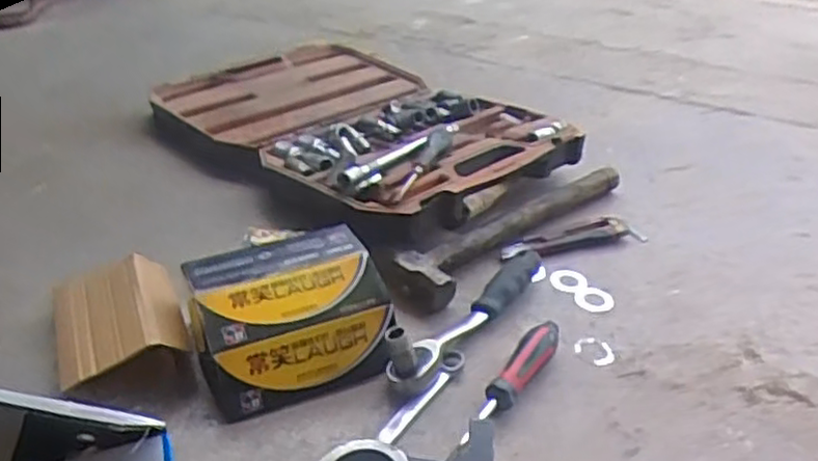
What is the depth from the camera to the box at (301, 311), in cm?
71.5
